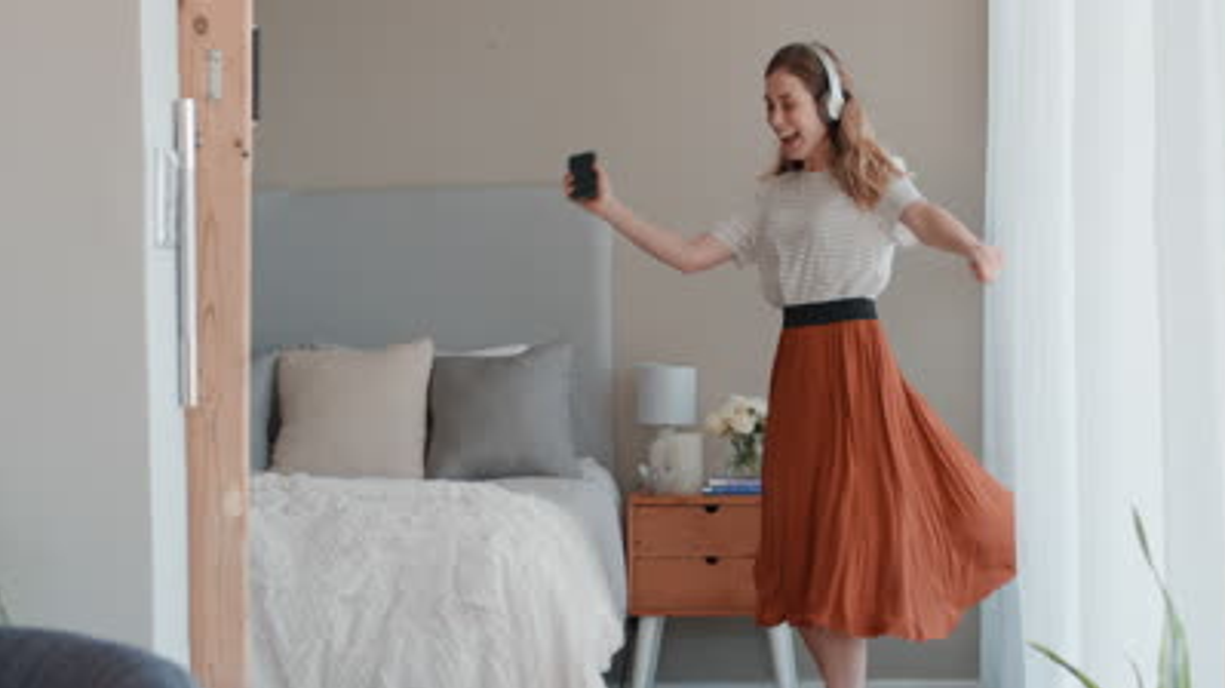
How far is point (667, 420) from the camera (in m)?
5.188
